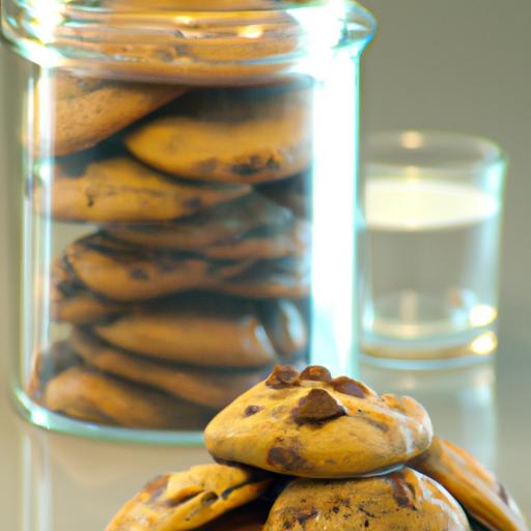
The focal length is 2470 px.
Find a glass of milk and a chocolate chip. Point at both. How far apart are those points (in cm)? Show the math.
Glass of milk: pixel (429, 247), depth ≈ 101.6 cm
Chocolate chip: pixel (317, 408), depth ≈ 73.1 cm
Offset across the image ≈ 7.2 cm
Depth offset = 101.6 - 73.1 = 28.5 cm
Straight-line distance = √(offset across the image² + depth offset²) = √(7.2² + 28.5²) = 29.4 cm
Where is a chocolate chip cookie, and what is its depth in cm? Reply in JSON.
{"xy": [320, 418], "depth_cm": 73.3}
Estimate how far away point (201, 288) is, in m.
0.899
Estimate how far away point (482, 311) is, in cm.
102.6
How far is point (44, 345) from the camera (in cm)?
93.5
